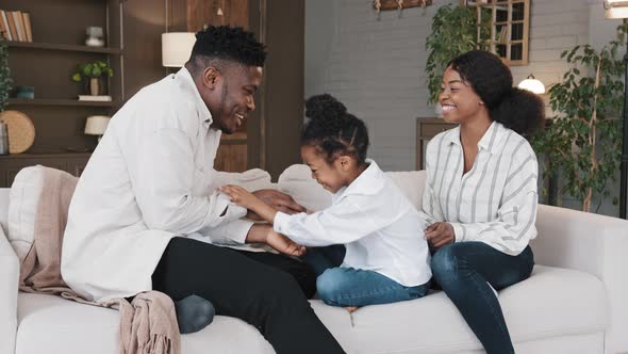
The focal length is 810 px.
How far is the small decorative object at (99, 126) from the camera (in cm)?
624.6
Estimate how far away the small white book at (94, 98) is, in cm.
629.7
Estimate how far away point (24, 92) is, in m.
5.98
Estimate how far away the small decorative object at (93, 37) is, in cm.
631.2
